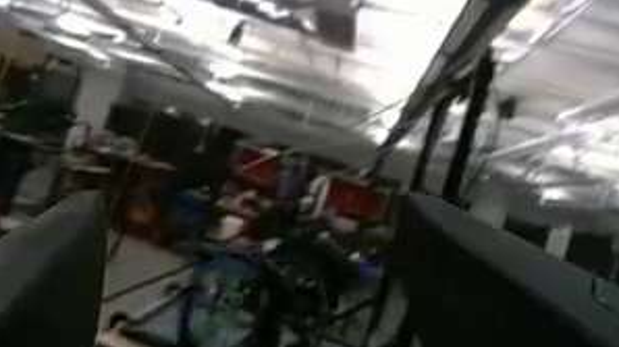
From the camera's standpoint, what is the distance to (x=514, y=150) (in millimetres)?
5842

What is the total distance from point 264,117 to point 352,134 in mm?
750

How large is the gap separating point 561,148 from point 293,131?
2.140 metres

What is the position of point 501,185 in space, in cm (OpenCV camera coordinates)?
(153.1, 8.5, 584.9)

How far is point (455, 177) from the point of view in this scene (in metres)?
1.857

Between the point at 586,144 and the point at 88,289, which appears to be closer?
the point at 88,289

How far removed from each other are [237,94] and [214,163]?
24.75 inches

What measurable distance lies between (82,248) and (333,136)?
574.3cm

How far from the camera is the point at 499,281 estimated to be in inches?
3.20

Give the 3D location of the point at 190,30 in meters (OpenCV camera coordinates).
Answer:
(-1.047, -1.253, 5.741)

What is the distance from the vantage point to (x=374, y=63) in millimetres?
5873

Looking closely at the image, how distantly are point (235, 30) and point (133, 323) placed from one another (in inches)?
165.61

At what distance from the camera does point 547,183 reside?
5.792 meters

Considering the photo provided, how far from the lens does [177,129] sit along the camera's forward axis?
18.820 feet

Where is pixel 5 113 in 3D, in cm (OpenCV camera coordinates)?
(-254.6, -49.2, 530.8)

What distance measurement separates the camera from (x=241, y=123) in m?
5.808

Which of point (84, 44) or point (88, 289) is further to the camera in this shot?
point (84, 44)

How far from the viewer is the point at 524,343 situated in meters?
0.077

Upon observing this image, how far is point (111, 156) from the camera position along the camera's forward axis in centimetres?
559.7

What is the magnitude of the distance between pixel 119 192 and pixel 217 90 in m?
1.219
